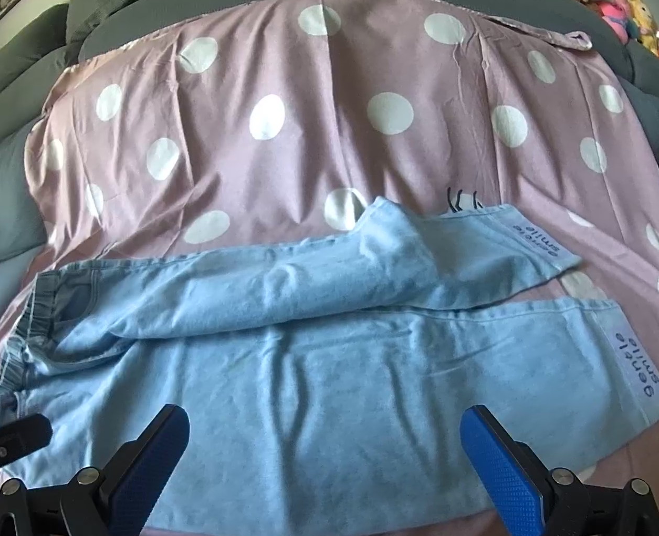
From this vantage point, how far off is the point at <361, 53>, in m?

The camera is 0.413 meters from the point at <361, 53>.

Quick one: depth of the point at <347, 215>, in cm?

Looks like 40.0 centimeters.

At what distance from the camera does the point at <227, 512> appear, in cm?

14.9 centimeters from the camera.

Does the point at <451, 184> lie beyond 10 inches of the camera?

Yes

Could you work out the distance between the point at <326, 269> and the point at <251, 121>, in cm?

30.2 centimeters or so.

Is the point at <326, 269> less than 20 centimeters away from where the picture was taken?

No

